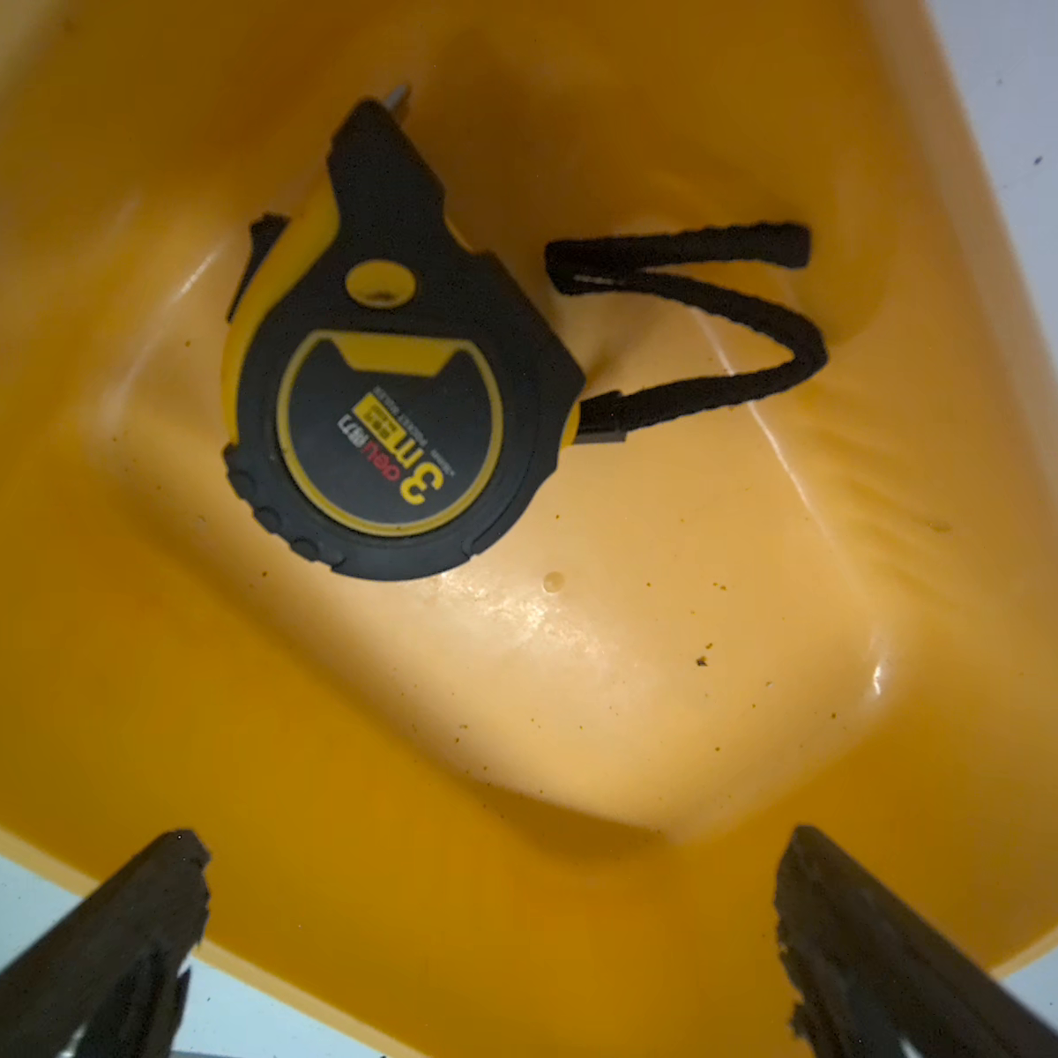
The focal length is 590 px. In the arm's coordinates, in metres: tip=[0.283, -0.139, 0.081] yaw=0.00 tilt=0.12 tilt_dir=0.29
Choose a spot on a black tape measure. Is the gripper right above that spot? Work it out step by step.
Black tape measure: pixel (405, 380)
Spot straight below the gripper: (462, 596)
Error right in the picture ≈ -0.010 m
Error up in the picture ≈ 0.063 m
Picture right, in the arm's axes = (cos(yaw), sin(yaw)) = (cos(0.00), sin(0.00)) = (1.000, 0.000)
Picture up, in the arm's axes = (-sin(yaw), cos(yaw)) = (0.000, 1.000)
Move = error right × picture right + error up × picture up = -0.010 × (1.000, 0.000) + 0.063 × (0.000, 1.000) = (-0.010, 0.063) m
New position = tip + move = (0.283, -0.139) + (-0.010, 0.063) = (0.273, -0.076) m
Length of the move = √((-0.010)² + 0.063²) = 0.064 m
Lined up (within 0.02 m)? 0.064 ≥ 0.02, so no
